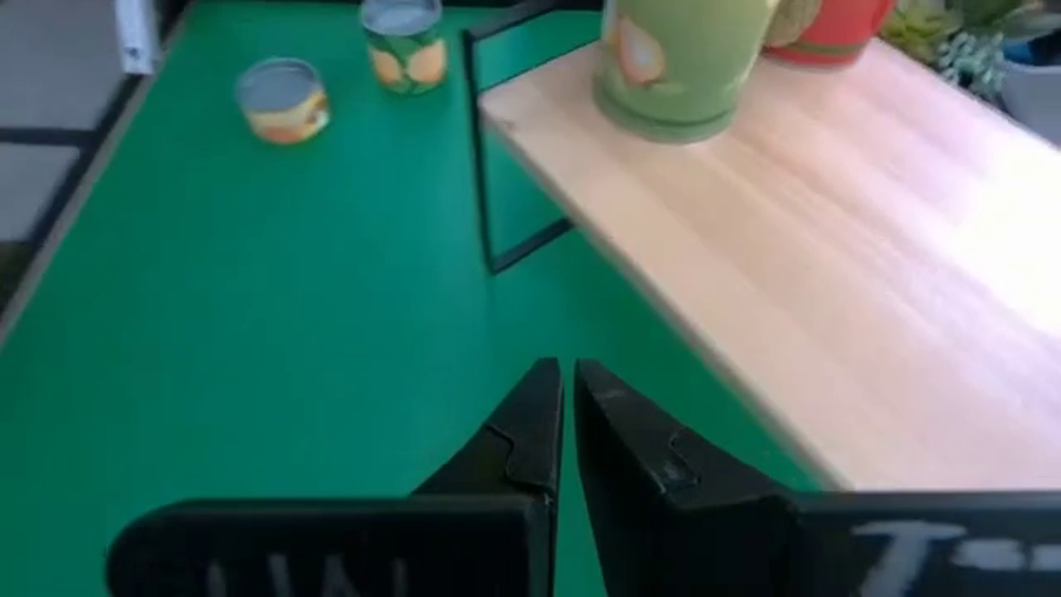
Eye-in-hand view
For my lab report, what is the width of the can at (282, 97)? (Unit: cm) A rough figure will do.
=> 6cm.
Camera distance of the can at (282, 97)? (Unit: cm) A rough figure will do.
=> 42cm.
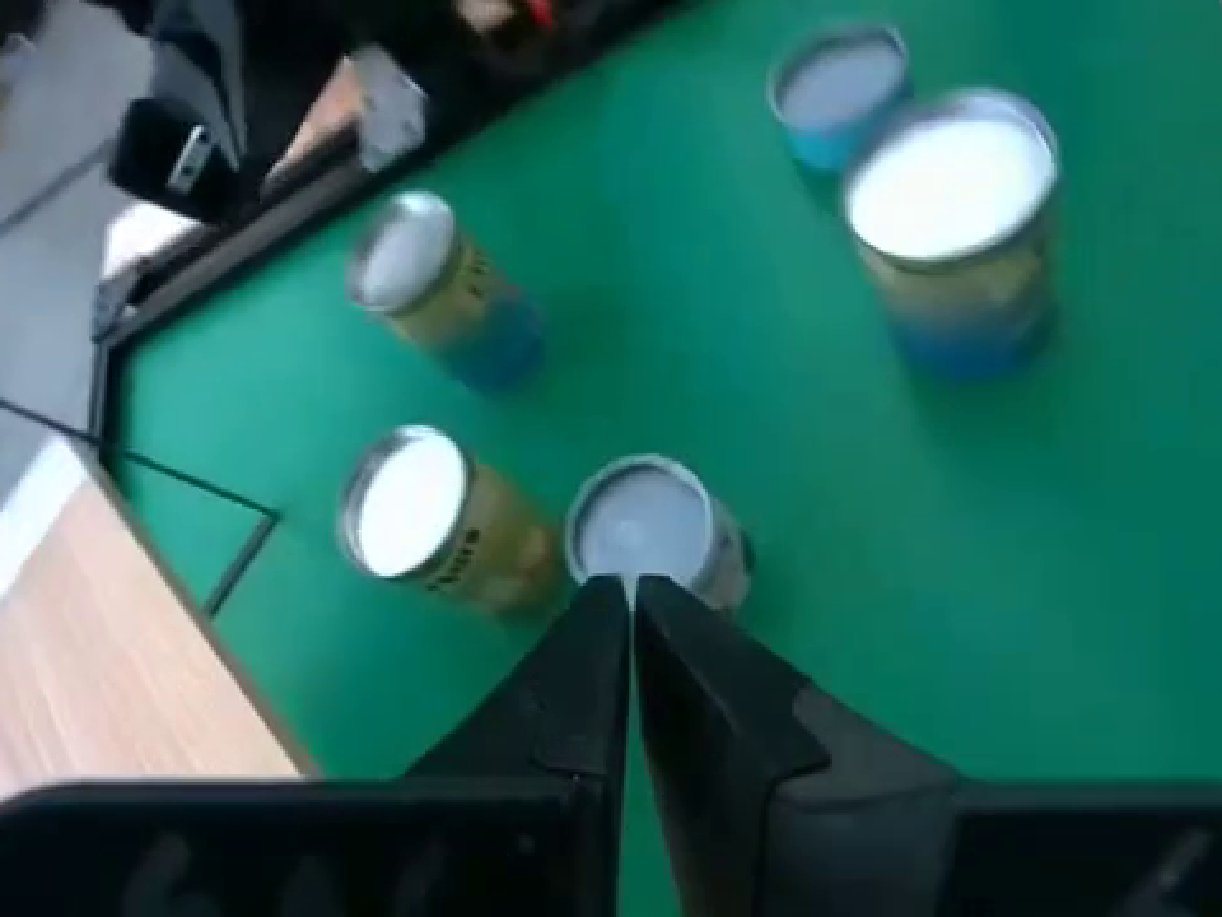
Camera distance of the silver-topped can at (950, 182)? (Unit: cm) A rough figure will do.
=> 28cm.
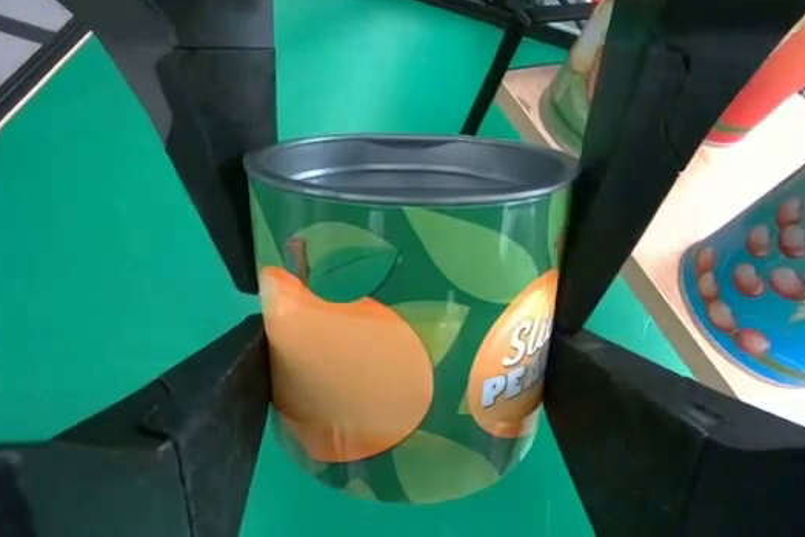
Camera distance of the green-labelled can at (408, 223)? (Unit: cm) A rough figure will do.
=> 7cm.
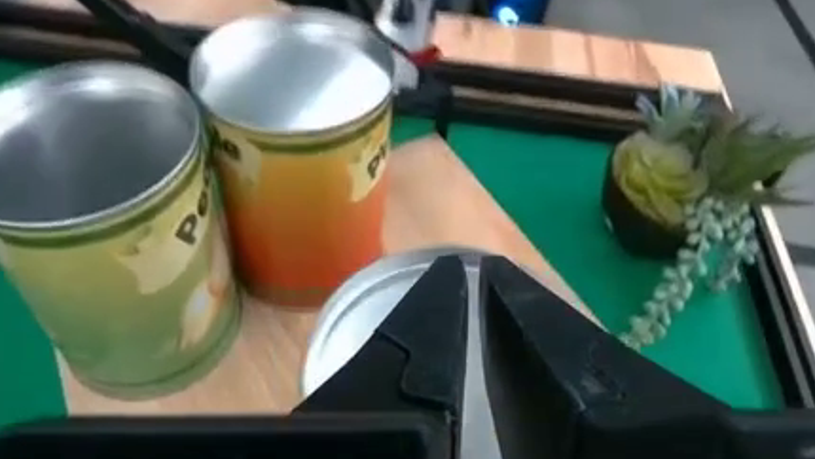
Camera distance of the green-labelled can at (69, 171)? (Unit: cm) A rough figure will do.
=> 17cm.
